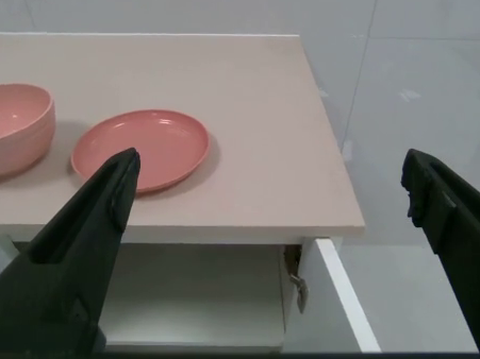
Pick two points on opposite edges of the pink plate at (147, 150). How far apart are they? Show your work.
Physical span: about 16.9 cm
Opposite edges: (73, 150), (207, 150)
Span in the image = 207 - 73 = 134 px
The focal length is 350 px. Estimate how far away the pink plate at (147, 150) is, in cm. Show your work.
Depth = focal length * physical span / span in the image = 350 * 16.9 / 134 = 44.1 cm
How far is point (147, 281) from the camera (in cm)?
71.1
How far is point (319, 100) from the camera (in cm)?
56.8
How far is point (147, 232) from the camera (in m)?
0.371
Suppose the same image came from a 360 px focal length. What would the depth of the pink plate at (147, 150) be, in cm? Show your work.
Depth = focal length * physical span / span in the image = 360 * 16.9 / 134 = 45.4 cm
